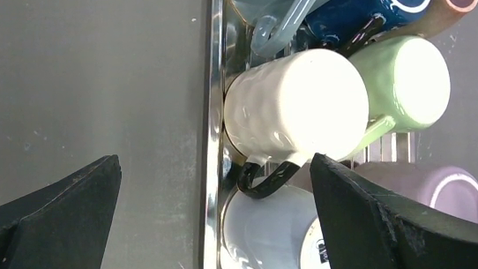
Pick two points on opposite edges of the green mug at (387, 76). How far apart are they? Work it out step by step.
Actual size ~ 8.0 cm
Edges: (376, 42), (407, 132)
Size in the image = sqrt((407 - 376)**2 + (132 - 42)**2) = 95 px
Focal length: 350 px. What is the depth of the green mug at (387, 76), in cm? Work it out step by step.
Depth = focal length * actual size / size in the image = 350 * 8.0 / 95 = 29.5 cm
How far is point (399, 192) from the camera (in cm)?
27.6
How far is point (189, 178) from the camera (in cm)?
28.9
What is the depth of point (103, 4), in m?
0.27
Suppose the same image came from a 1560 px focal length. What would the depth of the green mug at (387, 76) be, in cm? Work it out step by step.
Depth = focal length * actual size / size in the image = 1560 * 8.0 / 95 = 131.4 cm
